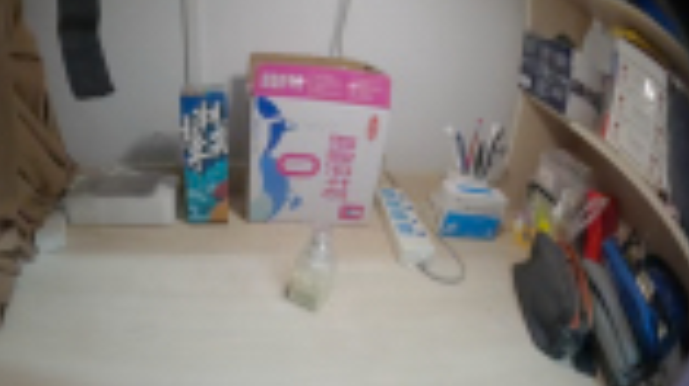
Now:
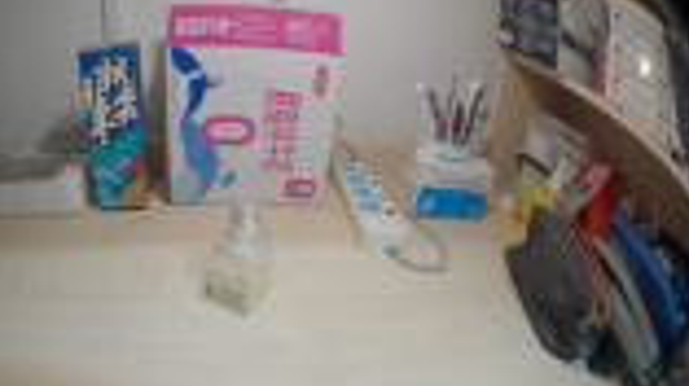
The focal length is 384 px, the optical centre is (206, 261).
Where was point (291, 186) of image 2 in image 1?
[344, 210]
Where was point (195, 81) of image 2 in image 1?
[274, 124]
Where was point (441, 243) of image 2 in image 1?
[460, 259]
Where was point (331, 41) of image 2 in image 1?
[383, 97]
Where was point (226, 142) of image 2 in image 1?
[295, 174]
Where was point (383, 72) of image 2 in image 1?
[420, 109]
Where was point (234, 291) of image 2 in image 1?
[308, 294]
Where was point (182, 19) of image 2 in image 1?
[266, 74]
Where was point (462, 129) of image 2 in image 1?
[483, 163]
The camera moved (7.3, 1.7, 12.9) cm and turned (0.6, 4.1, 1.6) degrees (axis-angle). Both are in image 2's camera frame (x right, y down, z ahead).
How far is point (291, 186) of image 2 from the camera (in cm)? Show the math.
Same point in image 1: (344, 210)
Lens distortion: too large to triangulate
Depth by eye ≈ 52.7 cm
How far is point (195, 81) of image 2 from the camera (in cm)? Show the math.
Same point in image 1: (274, 124)
Lens distortion: too large to triangulate
Depth by eye ≈ 43.6 cm
